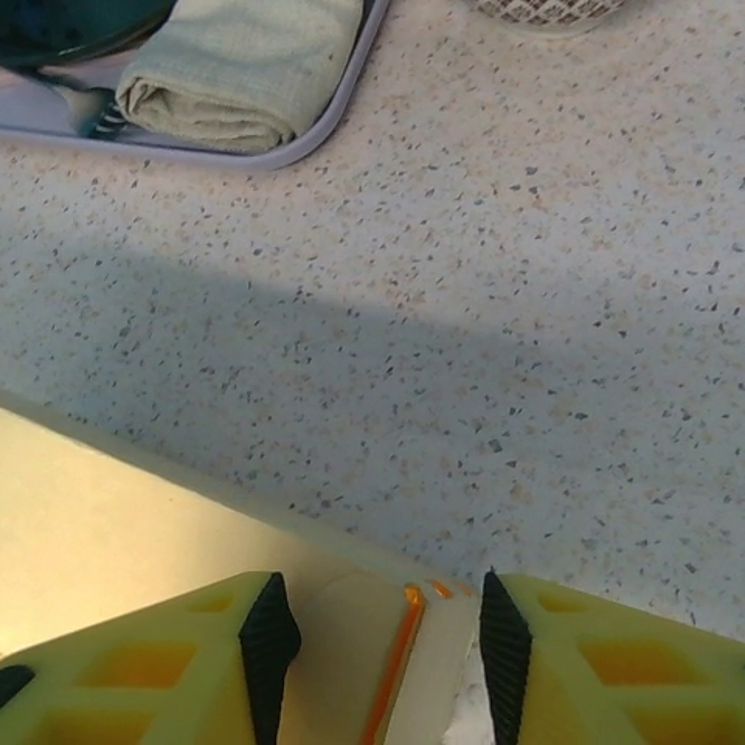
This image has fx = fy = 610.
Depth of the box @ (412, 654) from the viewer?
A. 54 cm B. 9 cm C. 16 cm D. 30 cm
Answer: B
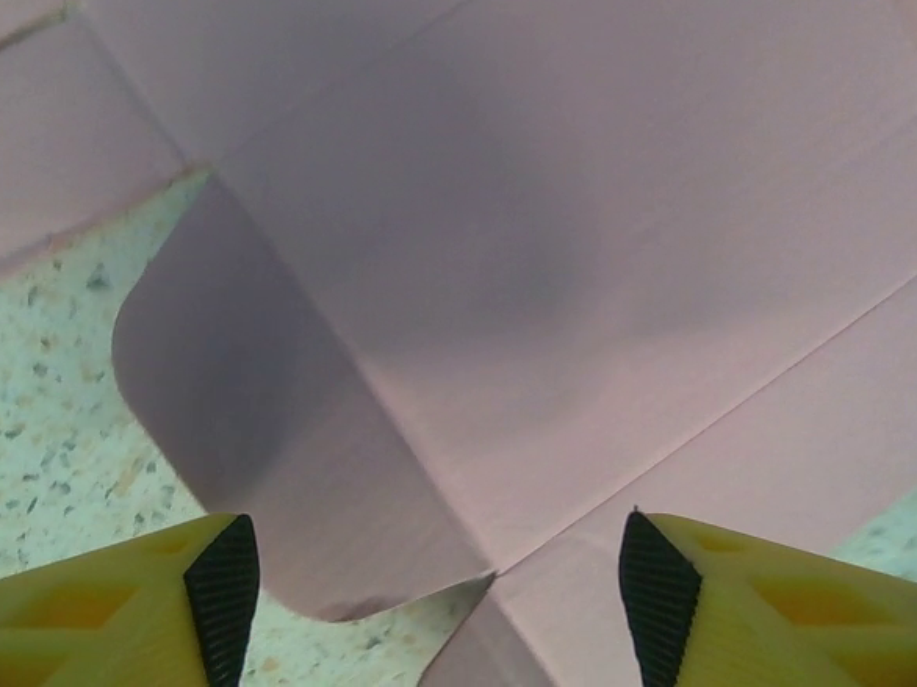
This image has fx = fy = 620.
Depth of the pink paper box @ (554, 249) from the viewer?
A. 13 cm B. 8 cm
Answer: A
